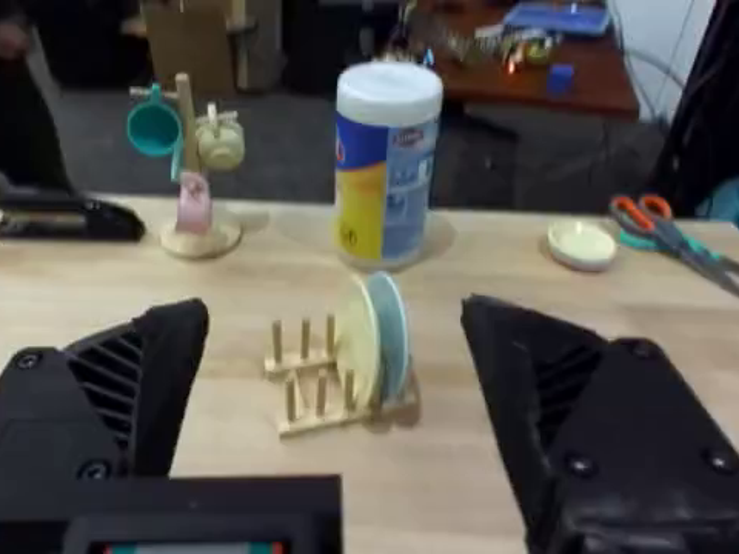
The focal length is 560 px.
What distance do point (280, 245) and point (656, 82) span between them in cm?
301.1

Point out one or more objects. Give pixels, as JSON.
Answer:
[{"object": "rack", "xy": [308, 383]}]

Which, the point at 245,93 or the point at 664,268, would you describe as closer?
the point at 664,268

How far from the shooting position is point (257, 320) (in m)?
0.59

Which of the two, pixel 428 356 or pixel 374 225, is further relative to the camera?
pixel 374 225

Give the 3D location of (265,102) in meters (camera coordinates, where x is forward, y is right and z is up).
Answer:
(3.172, -0.595, 1.000)

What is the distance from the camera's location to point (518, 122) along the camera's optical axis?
3.04m

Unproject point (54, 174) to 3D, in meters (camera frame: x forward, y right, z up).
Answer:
(1.617, -0.939, 0.306)

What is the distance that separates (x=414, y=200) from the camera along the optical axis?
0.61 metres

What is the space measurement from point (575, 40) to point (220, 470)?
166.9 centimetres

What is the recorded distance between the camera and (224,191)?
241.0cm

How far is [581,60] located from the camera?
1.57 m

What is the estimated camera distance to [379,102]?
1.740ft

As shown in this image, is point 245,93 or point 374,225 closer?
point 374,225

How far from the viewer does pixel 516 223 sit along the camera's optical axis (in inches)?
30.00

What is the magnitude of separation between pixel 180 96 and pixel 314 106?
8.775 ft

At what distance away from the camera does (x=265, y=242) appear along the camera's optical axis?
70.2 cm

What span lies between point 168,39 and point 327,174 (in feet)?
4.34
